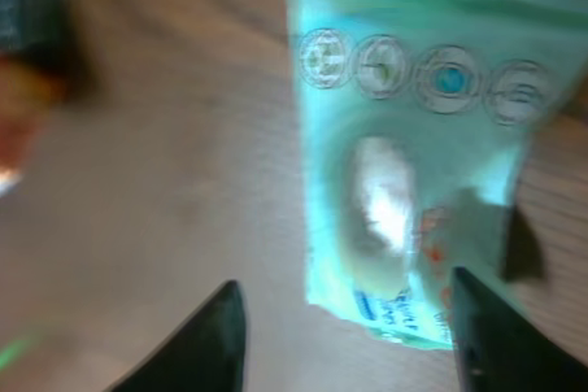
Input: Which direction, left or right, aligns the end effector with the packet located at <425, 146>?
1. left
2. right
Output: 2
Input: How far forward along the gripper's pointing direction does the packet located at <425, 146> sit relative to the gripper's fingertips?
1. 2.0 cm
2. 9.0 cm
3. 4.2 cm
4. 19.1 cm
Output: 1
